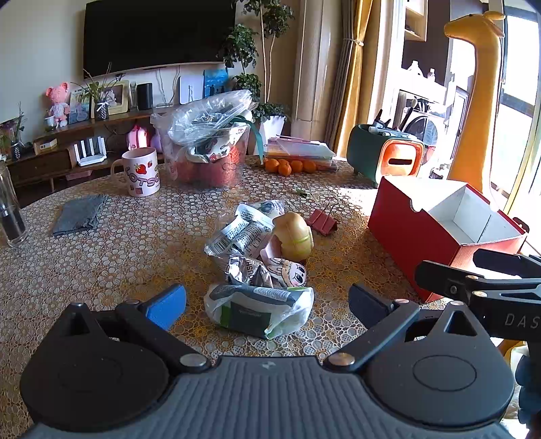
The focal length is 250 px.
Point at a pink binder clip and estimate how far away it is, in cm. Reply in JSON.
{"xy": [323, 221], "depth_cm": 44.8}
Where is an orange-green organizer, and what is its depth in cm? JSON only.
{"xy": [385, 154], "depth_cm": 57.5}
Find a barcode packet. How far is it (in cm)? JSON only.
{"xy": [238, 235], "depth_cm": 35.6}
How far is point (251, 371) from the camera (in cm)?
5.5
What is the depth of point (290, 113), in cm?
188.7
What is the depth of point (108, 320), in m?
0.079
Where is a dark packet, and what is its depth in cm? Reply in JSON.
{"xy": [259, 309], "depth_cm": 24.5}
